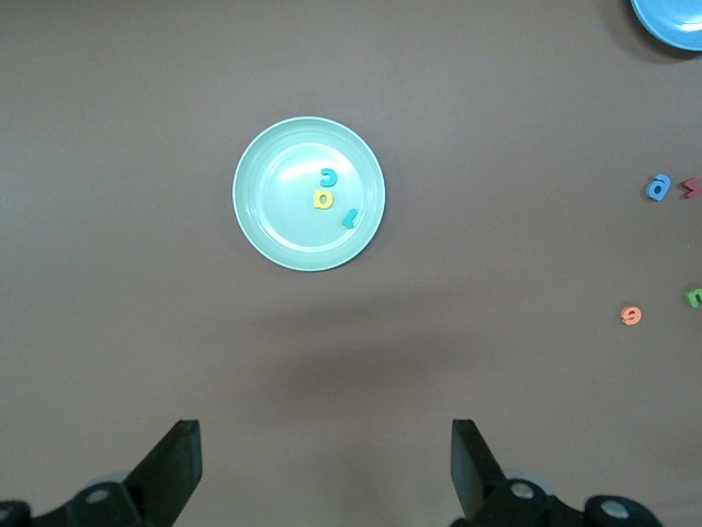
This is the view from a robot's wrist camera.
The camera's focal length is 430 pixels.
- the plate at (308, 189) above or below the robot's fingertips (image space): above
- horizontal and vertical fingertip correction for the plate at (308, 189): 2.0 inches left and 5.2 inches up
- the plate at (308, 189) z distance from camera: 22.3 inches
